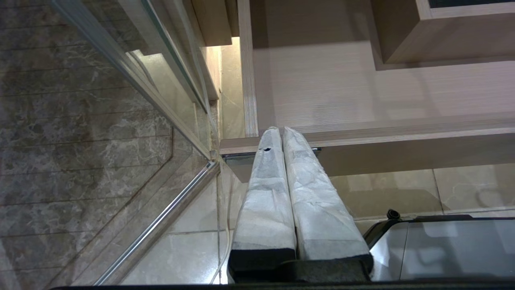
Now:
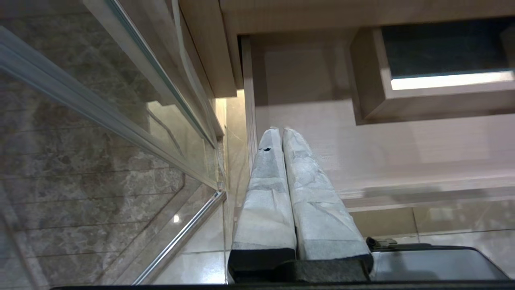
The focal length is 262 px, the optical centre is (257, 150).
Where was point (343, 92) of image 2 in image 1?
[358, 34]
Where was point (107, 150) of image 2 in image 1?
[85, 118]
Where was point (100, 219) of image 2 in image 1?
[75, 194]
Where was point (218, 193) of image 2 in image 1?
[210, 163]
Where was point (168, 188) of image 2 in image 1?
[154, 159]
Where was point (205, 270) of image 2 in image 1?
[196, 253]
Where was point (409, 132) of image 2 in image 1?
[440, 79]
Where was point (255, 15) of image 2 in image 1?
out of view
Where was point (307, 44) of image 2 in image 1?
out of view
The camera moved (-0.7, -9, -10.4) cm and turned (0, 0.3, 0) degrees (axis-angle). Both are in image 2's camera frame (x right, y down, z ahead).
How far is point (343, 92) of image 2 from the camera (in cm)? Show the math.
In image 1: (358, 34)
Lens distortion: small
Without the rotation = (358, 34) rotated by (0, -0.3, 0) degrees = (356, 34)
Parallax in y = 34 - 92 = -58 px
Pixels from centre = 34 - 150 = -116 px
Depth = (focal length · move down - pixels from centre · move ahead) / parallax = (262 · (-9) - (-116) · (-10.4)) / (-58) = (-2358 - 1206.4) / (-58) = -3564.4 / (-58) = 61.5 cm
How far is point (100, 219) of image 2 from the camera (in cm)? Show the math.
In image 1: (75, 194)
Lens distortion: small
Without the rotation = (75, 194) rotated by (0, -0.3, 0) degrees = (73, 194)
Parallax in x = 73 - 100 = -27 px
Pixels from centre = 73 - 257 = -184 px
Depth = (focal length · move right - pixels from centre · move ahead) / parallax = (262 · (-0.7) - (-184) · (-10.4)) / (-27) = (-183.4 - 1913.6) / (-27) = -2097 / (-27) = 77.7 cm
